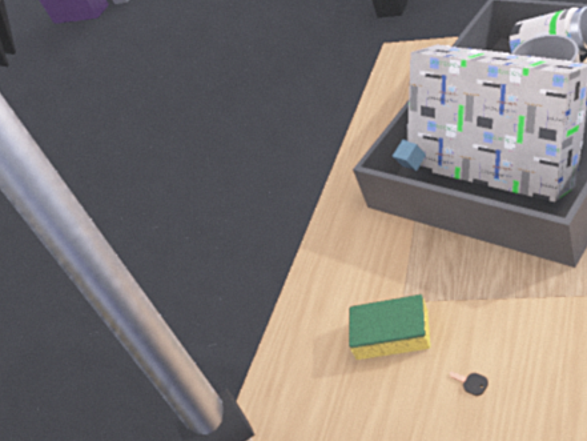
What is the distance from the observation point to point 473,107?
3.155 ft

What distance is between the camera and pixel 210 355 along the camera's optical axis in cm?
198.3

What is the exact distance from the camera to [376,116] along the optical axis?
1.213m

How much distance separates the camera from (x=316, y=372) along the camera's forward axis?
92.1cm

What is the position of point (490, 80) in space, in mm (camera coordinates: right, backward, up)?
(240, -934, 170)

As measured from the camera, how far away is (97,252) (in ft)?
2.031

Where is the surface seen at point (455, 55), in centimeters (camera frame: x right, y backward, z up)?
(20.6, -97.4, 20.9)

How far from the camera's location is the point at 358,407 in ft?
2.851

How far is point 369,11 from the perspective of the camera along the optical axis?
285.6 centimetres

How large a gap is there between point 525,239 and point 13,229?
2137mm

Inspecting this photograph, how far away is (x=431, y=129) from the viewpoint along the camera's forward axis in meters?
1.014

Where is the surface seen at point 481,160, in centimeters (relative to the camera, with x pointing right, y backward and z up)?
(23.8, -97.8, 7.6)

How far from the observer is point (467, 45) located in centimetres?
116.3
